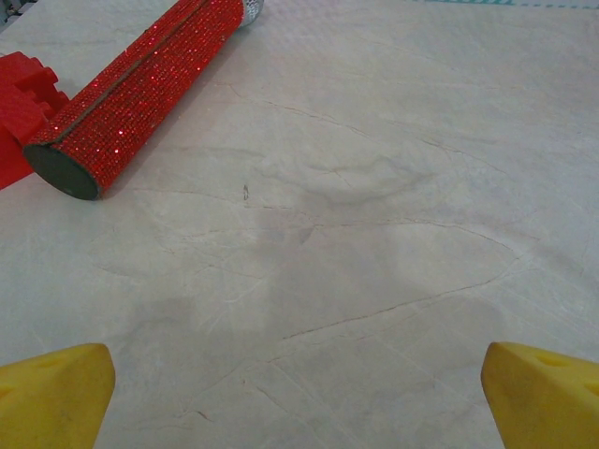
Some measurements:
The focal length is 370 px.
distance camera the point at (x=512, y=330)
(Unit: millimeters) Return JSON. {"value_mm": 153}
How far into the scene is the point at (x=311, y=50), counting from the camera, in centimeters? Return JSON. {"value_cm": 28.7}
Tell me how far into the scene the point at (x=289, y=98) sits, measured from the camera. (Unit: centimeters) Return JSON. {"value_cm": 24.8}
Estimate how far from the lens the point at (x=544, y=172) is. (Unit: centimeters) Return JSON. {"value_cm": 21.0}
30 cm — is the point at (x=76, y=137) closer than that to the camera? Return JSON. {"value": true}
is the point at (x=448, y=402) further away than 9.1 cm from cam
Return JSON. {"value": true}
